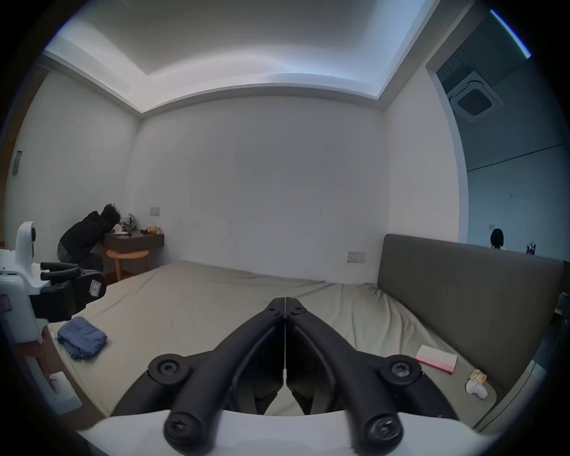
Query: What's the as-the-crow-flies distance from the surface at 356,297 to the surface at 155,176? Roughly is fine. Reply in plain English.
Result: The vector from the surface at 356,297 to the surface at 155,176 has a length of 2.4 m.
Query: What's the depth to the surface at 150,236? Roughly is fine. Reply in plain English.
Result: Along the camera's viewing axis, the surface at 150,236 is 1.3 m out.
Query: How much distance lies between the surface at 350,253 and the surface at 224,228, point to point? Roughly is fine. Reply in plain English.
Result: Going straight from the surface at 350,253 to the surface at 224,228 covers 1.2 m.
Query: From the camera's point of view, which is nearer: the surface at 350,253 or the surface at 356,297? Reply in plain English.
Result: Comparing how far the surface at 350,253 and the surface at 356,297 are from the camera, the nearer is the surface at 356,297.
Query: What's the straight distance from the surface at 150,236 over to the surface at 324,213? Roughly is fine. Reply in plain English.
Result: Between the surface at 150,236 and the surface at 324,213, the distance is 1.7 m.
